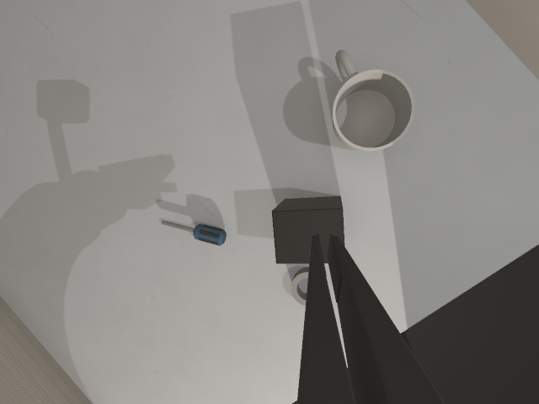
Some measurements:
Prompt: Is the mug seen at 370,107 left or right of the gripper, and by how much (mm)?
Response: right 91 millimetres

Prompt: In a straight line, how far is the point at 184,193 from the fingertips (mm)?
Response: approx. 331 millimetres

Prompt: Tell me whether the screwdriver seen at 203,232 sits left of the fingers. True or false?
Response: true

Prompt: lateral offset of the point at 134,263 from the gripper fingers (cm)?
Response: left 23.8 centimetres

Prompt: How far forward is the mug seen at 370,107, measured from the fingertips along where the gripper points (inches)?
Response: approx. 10.4 inches

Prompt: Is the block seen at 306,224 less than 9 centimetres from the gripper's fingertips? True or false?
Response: false

